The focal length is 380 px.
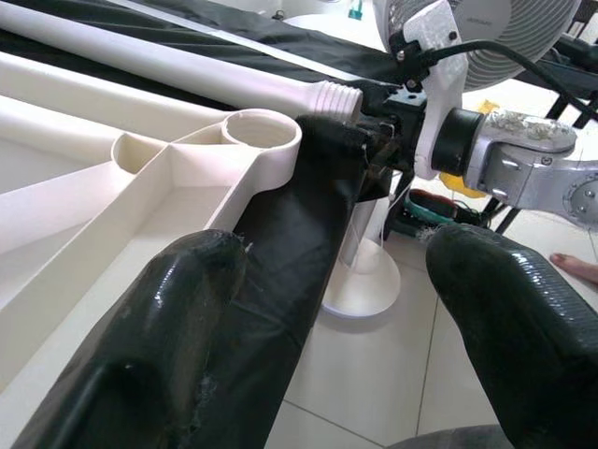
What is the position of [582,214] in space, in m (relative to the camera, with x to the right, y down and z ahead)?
(0.187, -0.007, 0.257)

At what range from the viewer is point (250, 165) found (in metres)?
0.225

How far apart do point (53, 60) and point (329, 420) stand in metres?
0.840

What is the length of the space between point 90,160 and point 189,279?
20.1 cm

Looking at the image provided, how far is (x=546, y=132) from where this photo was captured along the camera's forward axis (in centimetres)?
25.8

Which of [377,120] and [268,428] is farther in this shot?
[377,120]

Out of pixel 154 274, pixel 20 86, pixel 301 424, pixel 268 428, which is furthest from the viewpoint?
pixel 301 424

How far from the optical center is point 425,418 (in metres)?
0.885

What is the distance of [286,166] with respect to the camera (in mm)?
253

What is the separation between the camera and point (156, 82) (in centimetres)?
36.3

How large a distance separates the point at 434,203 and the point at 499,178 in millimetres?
1054

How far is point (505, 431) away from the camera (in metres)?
0.070

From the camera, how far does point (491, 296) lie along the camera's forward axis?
74mm

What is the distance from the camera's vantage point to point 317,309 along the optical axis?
0.221 metres

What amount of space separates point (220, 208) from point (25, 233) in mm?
100

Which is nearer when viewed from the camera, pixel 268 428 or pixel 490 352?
pixel 490 352

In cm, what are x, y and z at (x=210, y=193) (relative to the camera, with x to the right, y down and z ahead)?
(-5.6, -1.9, 22.8)

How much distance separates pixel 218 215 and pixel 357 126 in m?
0.146

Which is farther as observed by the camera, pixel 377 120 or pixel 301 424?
pixel 301 424

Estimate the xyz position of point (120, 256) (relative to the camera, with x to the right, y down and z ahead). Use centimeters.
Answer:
(-9.1, 1.6, 18.6)

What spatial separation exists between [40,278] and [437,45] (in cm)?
26.6

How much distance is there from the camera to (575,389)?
0.188 feet

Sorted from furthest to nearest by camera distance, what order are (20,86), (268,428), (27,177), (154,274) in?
(20,86)
(27,177)
(268,428)
(154,274)
